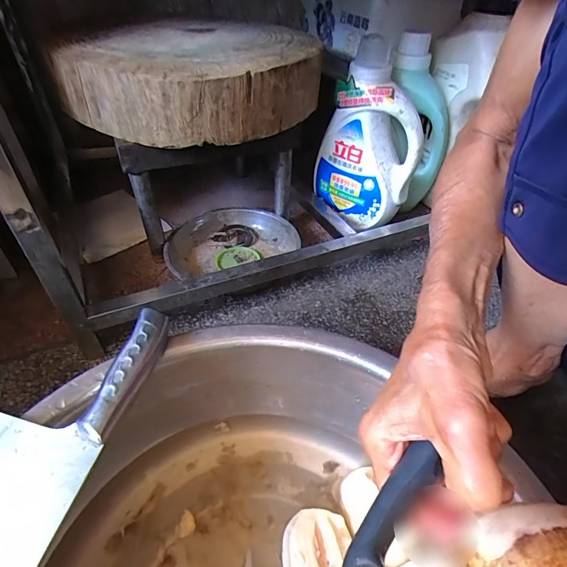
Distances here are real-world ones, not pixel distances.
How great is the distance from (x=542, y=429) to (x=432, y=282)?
339 mm

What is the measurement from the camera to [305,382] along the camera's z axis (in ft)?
1.241

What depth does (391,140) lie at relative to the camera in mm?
608

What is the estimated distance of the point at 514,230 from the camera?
0.821ft

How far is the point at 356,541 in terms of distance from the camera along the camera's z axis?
0.618 ft

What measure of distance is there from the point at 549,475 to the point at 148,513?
417 millimetres

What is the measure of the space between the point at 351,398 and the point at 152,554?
0.222 metres

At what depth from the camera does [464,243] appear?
0.260 m

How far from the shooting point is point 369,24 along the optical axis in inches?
24.92

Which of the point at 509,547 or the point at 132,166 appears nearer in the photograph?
the point at 509,547

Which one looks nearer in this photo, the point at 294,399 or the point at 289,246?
the point at 294,399

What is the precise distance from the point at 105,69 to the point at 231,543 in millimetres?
517

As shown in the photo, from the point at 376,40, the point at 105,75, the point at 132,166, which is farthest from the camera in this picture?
the point at 376,40

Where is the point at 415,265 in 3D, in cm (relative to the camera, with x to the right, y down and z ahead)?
(22.7, -3.1, 63.9)

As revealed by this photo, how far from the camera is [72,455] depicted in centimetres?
26.2

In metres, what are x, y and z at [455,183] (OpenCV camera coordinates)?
(0.137, -0.079, 0.294)

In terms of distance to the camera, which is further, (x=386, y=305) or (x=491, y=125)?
(x=386, y=305)

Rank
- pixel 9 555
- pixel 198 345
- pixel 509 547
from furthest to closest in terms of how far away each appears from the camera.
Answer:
1. pixel 198 345
2. pixel 9 555
3. pixel 509 547

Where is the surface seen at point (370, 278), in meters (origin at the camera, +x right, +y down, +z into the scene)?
(0.143, -0.008, 0.613)

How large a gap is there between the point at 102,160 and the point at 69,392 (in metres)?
0.631

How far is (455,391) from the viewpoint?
0.615ft

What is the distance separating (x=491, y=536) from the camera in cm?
16.6

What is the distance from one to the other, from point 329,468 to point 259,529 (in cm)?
8.6
